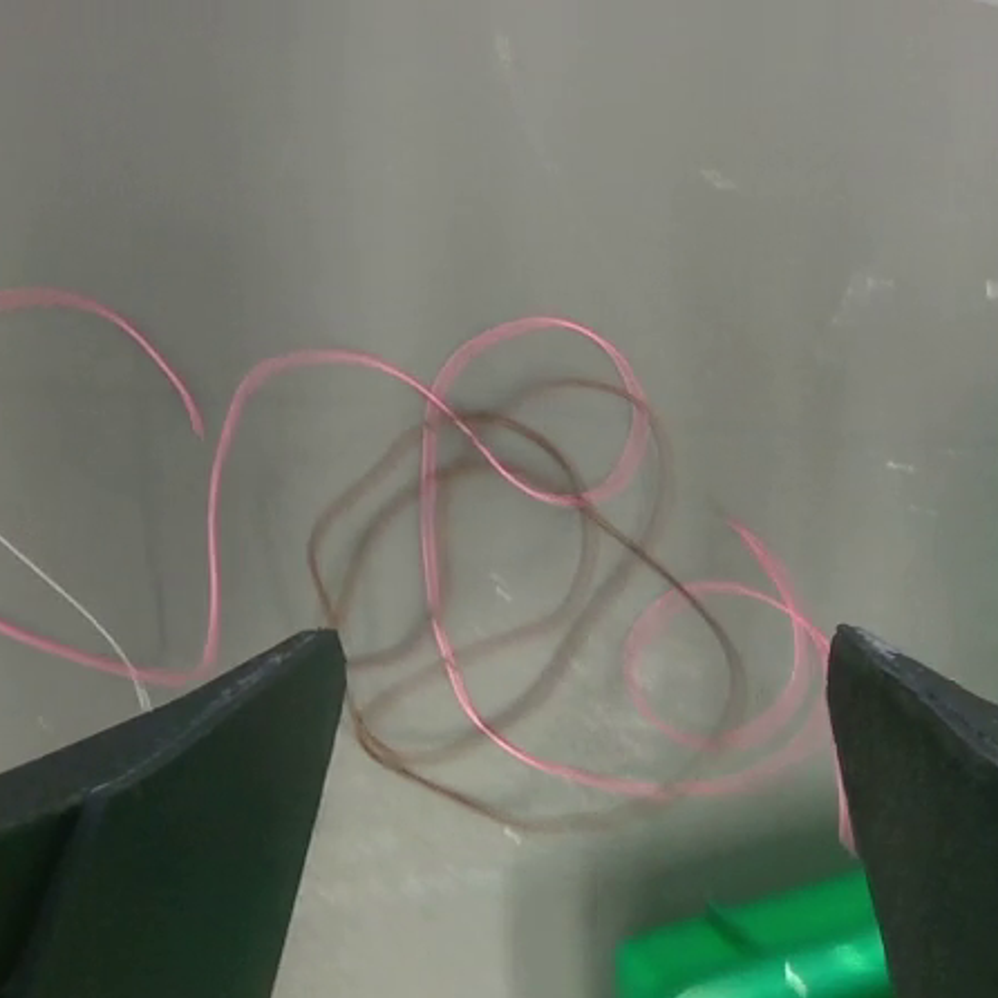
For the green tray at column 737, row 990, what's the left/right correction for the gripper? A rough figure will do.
Right by 5 cm.
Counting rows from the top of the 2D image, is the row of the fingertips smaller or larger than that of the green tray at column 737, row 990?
Smaller.
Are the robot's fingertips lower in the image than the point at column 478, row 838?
No.
